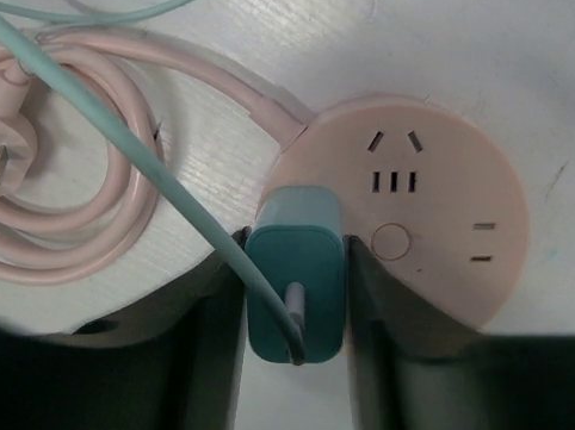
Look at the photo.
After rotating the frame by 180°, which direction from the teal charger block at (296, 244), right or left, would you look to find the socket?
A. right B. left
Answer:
B
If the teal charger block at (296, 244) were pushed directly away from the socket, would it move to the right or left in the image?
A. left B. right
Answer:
A
